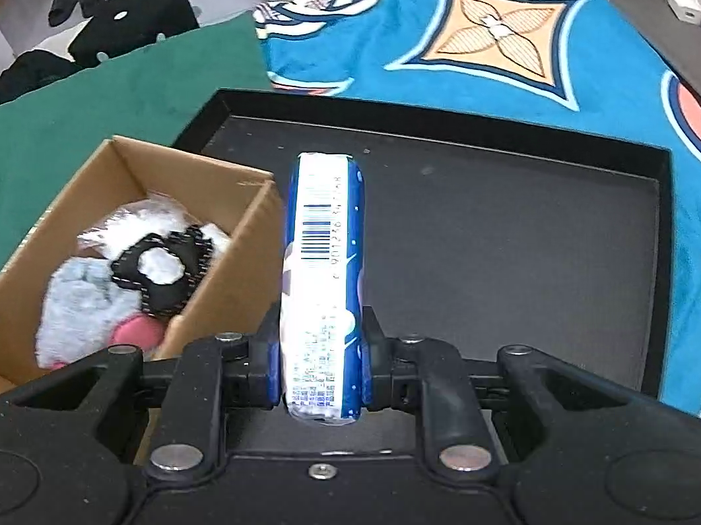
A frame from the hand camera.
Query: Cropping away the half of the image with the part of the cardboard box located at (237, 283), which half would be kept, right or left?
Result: right
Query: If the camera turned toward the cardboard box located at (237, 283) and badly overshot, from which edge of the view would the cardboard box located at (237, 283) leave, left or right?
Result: right
